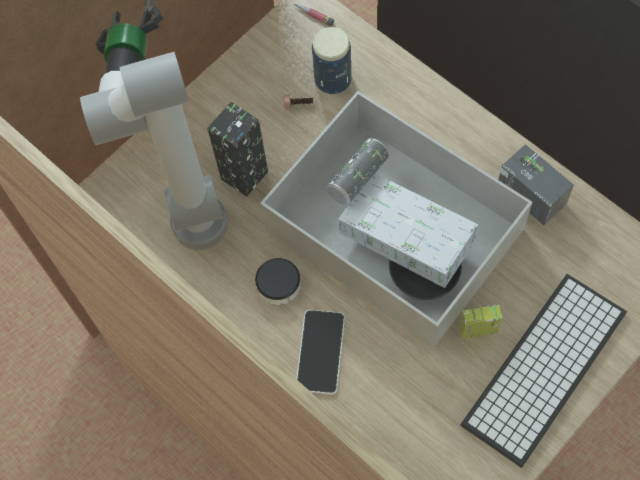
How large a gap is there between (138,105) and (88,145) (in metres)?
0.687

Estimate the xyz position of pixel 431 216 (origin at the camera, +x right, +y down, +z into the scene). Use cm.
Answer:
(20.6, -4.3, 203.3)

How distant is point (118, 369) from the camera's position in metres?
3.025

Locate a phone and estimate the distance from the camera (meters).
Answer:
[321,351], 2.029 meters

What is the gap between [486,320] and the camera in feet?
6.440

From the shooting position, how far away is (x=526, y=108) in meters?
2.625

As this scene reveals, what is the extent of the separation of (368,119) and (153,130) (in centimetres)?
51.1

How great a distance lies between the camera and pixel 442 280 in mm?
1999

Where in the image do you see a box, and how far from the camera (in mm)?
(408, 229), 2023 mm

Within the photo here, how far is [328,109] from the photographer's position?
2.246m

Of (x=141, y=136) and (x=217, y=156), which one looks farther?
(x=141, y=136)

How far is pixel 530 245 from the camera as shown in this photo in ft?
6.911

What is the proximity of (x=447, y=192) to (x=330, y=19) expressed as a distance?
464mm

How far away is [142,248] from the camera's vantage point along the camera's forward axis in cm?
148.6

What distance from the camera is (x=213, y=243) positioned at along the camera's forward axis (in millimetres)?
2119

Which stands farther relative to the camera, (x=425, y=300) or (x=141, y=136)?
(x=141, y=136)

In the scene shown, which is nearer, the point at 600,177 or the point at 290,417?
the point at 290,417

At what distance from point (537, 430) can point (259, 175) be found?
71.9 cm

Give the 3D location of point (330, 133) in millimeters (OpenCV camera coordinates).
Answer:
(20, -205, 2117)
